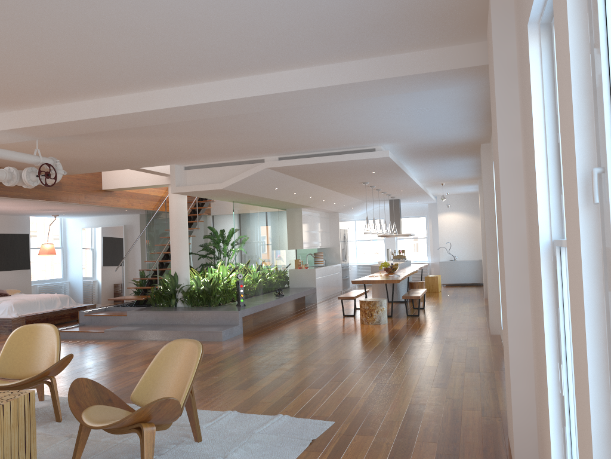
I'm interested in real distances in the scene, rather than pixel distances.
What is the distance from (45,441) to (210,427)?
120cm

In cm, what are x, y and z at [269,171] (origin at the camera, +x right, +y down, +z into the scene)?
(-55, -88, 800)

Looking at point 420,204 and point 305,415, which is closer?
point 305,415

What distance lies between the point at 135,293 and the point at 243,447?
7.67 metres

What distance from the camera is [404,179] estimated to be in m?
9.95

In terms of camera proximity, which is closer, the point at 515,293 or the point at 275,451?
the point at 515,293

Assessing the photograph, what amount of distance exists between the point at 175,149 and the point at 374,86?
3.53m

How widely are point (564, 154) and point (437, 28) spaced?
2.26m

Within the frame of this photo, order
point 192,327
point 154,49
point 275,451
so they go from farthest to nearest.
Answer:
point 192,327
point 154,49
point 275,451

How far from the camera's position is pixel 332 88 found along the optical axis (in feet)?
14.1

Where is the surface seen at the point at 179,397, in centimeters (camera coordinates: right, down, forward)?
(-81, 109, 342)

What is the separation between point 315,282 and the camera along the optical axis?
1254cm

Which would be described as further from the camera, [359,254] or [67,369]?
[359,254]

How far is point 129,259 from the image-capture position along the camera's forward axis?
1356 centimetres

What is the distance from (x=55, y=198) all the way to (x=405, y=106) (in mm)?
6310

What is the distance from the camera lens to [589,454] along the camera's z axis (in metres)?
1.50

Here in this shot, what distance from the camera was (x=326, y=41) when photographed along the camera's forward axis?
3.75m

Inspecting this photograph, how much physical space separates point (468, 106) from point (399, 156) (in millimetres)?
2954

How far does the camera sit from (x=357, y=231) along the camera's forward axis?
57.7 ft

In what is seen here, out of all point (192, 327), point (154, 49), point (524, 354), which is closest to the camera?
point (524, 354)

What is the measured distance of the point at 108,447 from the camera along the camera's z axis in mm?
3691

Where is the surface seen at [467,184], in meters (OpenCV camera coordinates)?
(4.00, -1.11, 13.05)

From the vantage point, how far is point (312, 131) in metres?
6.27
